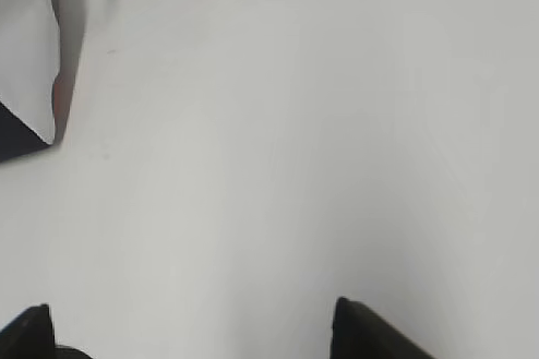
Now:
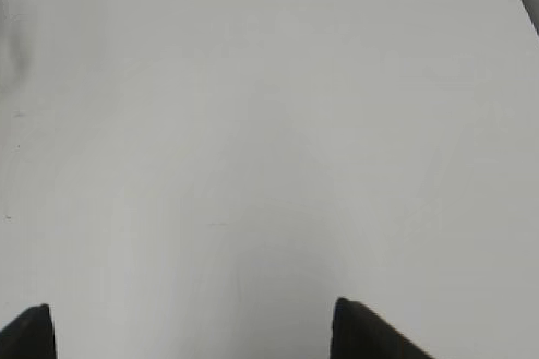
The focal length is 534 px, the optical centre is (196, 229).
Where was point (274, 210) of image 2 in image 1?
[374, 146]
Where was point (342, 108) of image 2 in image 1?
[454, 31]
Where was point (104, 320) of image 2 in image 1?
[200, 257]
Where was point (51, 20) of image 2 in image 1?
out of view
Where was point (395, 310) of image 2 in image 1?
[504, 253]
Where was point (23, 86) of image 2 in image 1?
[113, 21]
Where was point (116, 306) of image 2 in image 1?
[211, 244]
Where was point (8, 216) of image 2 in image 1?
[105, 155]
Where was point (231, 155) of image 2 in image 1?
[328, 88]
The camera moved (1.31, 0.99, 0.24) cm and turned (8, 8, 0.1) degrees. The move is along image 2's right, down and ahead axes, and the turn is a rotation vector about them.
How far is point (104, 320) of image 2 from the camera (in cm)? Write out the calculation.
In image 1: (200, 257)
Lens distortion: small
Corrected for the turn = (200, 257) rotated by (-8, -8, -0.1) degrees = (124, 334)
Disparity in x = 124 − 104 = 20 px
Pixels from centre = 124 − 196 = -72 px
Depth = (focal length × move right − pixels from centre × move ahead) ÷ disparity = (534 × 1.31 − (-72) × 0.24) ÷ 20 = (699.54 − (-17.28)) ÷ 20 = 716.82 ÷ 20 = 35.8 cm
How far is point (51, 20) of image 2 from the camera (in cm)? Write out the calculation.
In image 1: out of view, so can't triangulate
Depth ≈ 49.0 cm
